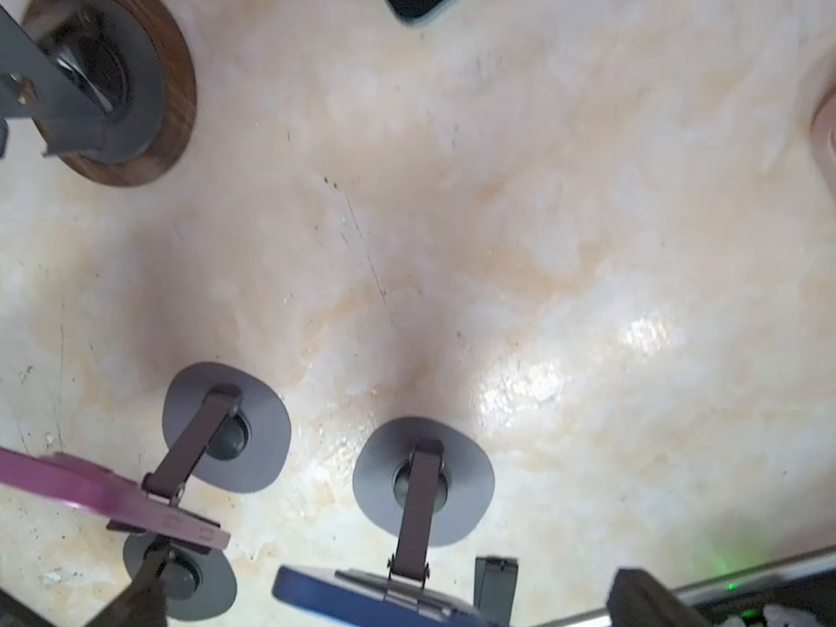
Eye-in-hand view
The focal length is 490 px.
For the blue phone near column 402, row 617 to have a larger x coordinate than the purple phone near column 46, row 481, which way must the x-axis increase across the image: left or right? right
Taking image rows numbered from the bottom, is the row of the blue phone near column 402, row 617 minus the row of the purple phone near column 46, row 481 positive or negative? negative
